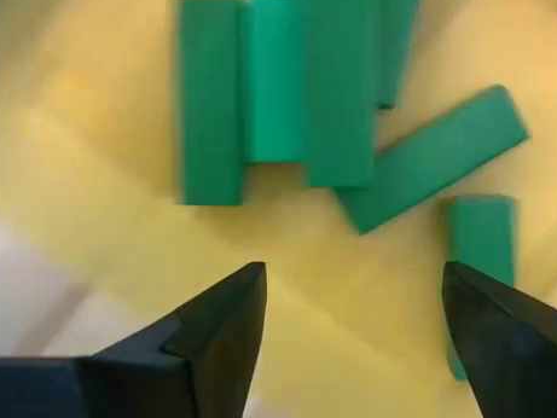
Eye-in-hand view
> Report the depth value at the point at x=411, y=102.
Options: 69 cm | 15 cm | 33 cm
15 cm
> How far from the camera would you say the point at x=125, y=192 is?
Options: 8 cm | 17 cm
17 cm
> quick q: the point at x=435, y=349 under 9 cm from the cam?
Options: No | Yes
No
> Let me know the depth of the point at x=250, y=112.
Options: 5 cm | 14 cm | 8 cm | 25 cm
14 cm
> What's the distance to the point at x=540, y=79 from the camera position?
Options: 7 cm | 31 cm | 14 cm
14 cm
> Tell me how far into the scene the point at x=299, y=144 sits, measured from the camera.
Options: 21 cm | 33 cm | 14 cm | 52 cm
14 cm
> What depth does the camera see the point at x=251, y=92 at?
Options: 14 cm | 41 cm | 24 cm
14 cm
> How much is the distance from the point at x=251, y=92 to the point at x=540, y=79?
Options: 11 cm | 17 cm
11 cm
